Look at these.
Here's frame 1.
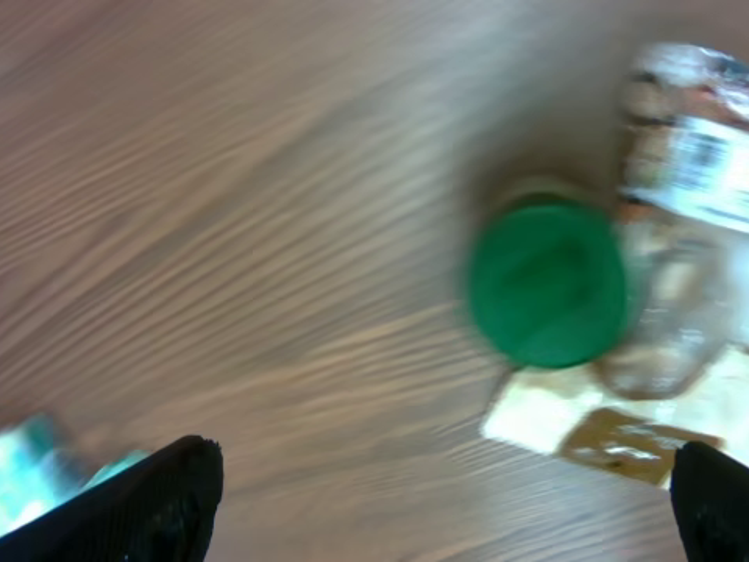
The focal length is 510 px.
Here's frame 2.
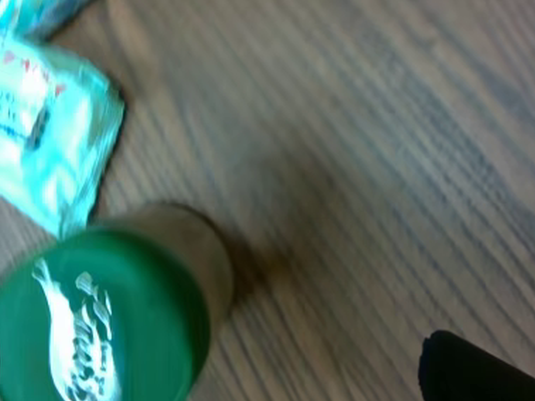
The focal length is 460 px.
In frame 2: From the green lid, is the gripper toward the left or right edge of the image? right
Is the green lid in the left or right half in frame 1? right
